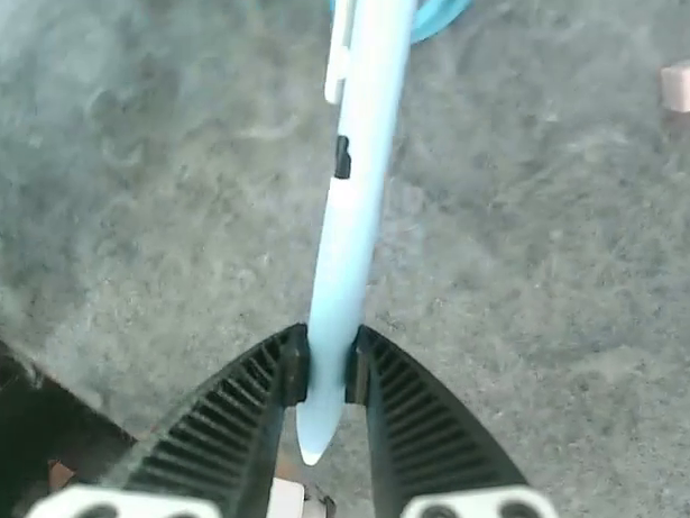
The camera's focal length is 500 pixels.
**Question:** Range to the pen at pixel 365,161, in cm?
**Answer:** 11.5 cm.

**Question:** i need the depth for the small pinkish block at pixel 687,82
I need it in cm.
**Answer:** 18.8 cm.

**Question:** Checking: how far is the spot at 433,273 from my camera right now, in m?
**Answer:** 0.229 m.

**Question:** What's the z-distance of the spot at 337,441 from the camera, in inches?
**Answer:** 10.5 in.

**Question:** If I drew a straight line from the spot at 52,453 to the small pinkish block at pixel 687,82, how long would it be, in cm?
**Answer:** 32.0 cm.

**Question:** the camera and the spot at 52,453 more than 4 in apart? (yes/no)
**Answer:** Yes.

